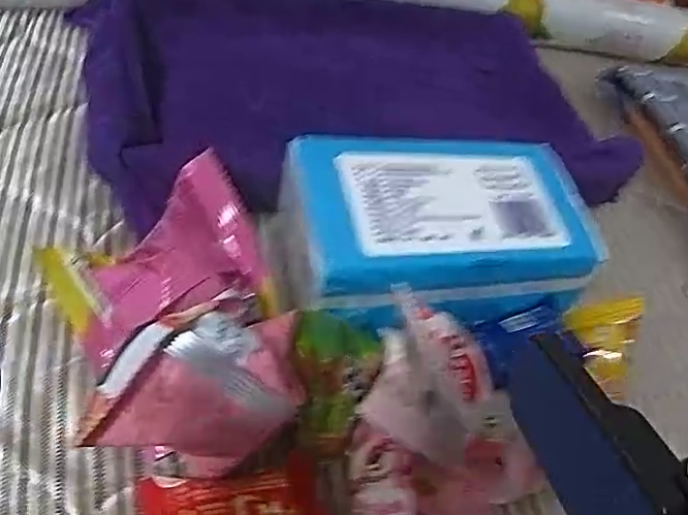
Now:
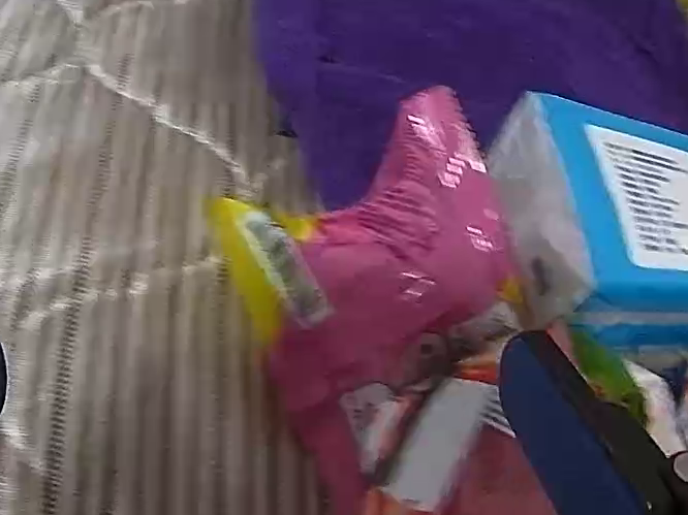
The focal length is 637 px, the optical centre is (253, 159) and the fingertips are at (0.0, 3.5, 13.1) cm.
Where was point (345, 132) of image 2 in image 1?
[157, 194]
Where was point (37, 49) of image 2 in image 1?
out of view
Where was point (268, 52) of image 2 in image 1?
[91, 146]
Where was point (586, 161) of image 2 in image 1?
[329, 184]
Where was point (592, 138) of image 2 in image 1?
[340, 165]
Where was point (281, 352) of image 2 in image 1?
[86, 343]
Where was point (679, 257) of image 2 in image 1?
[420, 243]
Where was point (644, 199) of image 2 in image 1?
[386, 204]
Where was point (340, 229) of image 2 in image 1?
[130, 261]
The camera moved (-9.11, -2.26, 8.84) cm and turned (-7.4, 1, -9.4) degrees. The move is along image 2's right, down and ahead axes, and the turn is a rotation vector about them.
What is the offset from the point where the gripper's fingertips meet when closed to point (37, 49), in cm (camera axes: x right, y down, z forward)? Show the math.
In image 1: out of view, so can't triangulate
Depth by eye ~ 25.3 cm
Right of the camera ~ -9.0 cm
Down from the camera ~ -4.6 cm
From the fingertips = (right, down, depth) - fingertips = (-9.0, -4.6, 25.3) - (0.0, 3.5, 13.1) = (-9.0, -8.1, 12.2) cm
Between the fingers? no
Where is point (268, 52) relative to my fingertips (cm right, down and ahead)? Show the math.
In image 1: (91, 146)
Lens distortion: small
Corrected for the turn = (91, 146) rotated by (7.4, -1, 9.4) degrees = (88, 35)
Parallax in x = 88 - 268 = -180 px
Pixels from centre = 88 - 253 = -165 px
Depth = (focal length * move right - pixels from centre * move ahead) / parallax = (637 * (-9.11) - (-165) * 8.84) / (-180) = (-5803.07 - (-1458.6)) / (-180) = -4344.47 / (-180) = 24.1 cm
Right of the camera = (x - centre x) * depth / focal length = (268 - 253) * 24.1 / 637 = 0.6 cm
Down from the camera = (y - centre y) * depth / focal length = (52 - 159) * 24.1 / 637 = -4.0 cm
From the fingertips = (right, down, depth) - fingertips = (0.6, -4.0, 24.1) - (0.0, 3.5, 13.1) = (0.6, -7.5, 11.0) cm
Between the fingers? no
